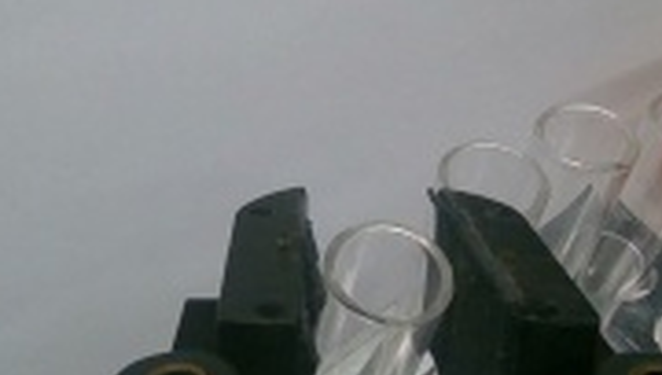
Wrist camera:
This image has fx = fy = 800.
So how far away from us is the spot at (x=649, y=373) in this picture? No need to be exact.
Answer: 7 centimetres.
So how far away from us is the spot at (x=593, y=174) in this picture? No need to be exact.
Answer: 10 centimetres.
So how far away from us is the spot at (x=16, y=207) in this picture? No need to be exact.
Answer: 24 centimetres.
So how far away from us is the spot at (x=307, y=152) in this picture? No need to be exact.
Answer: 27 centimetres.
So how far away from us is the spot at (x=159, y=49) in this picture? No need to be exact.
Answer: 30 centimetres.
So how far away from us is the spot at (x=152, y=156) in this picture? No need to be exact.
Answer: 26 centimetres.
